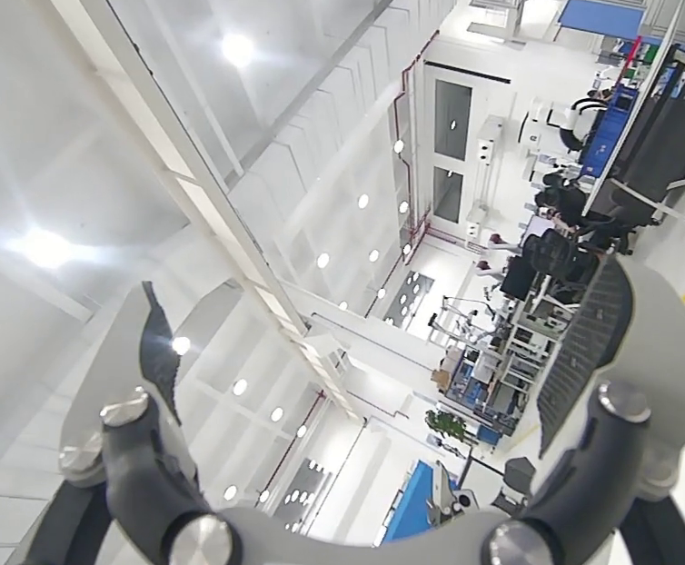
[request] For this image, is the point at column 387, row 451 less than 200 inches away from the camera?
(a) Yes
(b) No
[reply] (b)
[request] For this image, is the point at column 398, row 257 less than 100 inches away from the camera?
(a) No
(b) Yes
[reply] (a)
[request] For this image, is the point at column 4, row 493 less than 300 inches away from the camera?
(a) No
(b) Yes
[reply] (b)
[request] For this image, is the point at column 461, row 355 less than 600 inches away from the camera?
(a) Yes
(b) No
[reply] (a)
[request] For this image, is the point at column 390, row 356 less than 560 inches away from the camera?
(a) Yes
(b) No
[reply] (a)
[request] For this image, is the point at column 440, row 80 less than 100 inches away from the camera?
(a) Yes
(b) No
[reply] (b)
